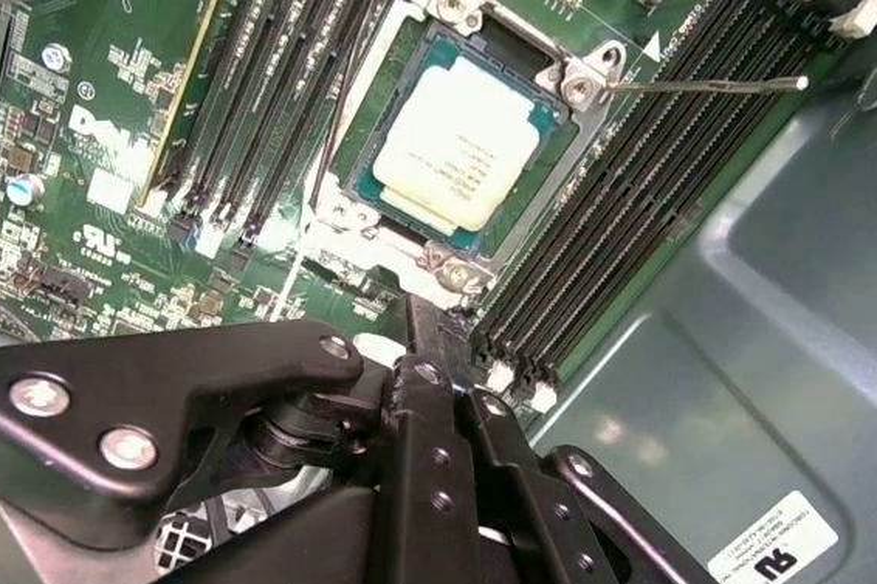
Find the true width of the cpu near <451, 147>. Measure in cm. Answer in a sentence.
The real-world width of the cpu near <451, 147> is close to 4.3 centimetres.
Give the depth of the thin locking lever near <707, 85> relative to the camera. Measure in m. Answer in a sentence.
The thin locking lever near <707, 85> appears at a camera distance of 0.146 metres.
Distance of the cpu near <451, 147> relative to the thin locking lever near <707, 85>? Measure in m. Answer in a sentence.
The direct distance between the thin locking lever near <707, 85> and the cpu near <451, 147> works out to 0.073 metres.
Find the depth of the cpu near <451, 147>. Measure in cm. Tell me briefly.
The cpu near <451, 147> is at a depth of 19.2 centimetres.
